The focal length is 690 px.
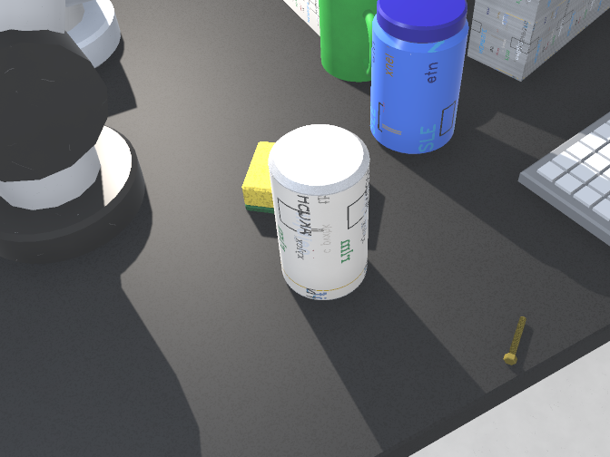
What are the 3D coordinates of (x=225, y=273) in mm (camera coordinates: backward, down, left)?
(-542, 35, 62)

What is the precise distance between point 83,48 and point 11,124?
26.1 cm

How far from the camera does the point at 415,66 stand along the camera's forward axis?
540 mm

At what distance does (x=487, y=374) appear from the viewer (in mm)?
472

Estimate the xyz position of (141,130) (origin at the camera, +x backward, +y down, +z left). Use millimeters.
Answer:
(-659, -93, 154)

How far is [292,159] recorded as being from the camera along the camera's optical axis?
44.5 centimetres

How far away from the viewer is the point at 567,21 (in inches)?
26.98

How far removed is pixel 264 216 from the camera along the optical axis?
22.79 inches

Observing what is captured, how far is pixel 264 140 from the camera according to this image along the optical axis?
641 mm

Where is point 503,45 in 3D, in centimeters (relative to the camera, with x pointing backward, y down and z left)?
(-66.8, -17.9, -19.4)

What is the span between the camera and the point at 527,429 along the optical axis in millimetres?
1203

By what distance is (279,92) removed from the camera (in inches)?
26.98

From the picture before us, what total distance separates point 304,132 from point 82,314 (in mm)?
219

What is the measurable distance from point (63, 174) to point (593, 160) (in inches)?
16.94

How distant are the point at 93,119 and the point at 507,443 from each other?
0.967 meters

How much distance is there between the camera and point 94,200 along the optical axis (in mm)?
552

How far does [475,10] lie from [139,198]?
367mm

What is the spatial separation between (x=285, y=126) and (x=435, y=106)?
0.150m
